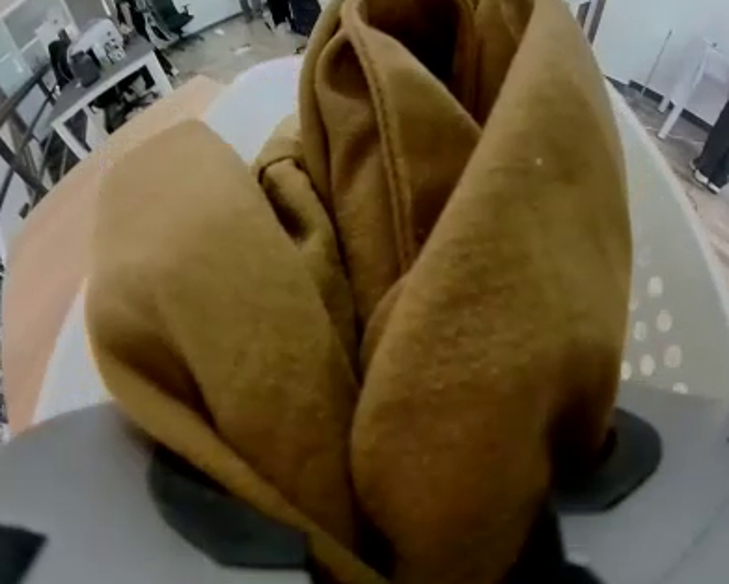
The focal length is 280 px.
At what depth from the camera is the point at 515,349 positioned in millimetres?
72

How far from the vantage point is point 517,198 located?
0.223 feet

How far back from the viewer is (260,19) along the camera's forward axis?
2.874m

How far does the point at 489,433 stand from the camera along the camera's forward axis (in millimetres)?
75

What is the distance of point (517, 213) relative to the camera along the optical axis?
68mm
